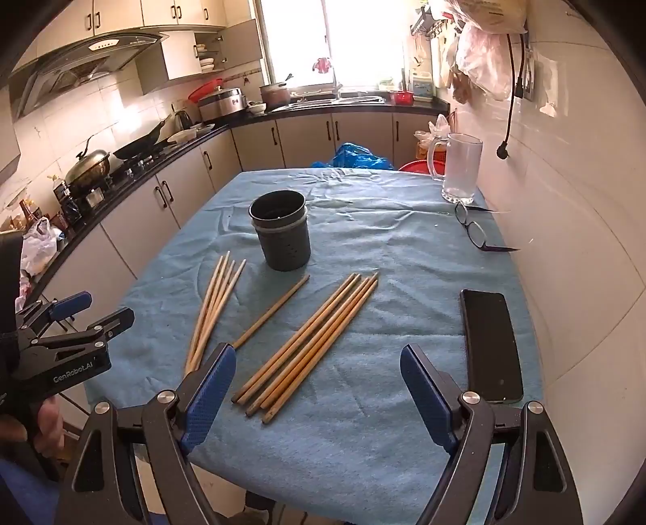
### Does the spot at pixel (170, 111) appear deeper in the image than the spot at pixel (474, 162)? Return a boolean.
True

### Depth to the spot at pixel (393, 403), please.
228mm.

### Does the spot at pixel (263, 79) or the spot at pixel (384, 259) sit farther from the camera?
The spot at pixel (263, 79).

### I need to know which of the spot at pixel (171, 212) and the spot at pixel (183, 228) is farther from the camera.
The spot at pixel (171, 212).

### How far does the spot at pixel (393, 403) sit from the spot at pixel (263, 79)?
2267mm.

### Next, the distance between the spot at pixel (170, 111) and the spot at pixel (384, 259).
2051mm.

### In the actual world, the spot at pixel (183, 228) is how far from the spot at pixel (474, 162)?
669mm.

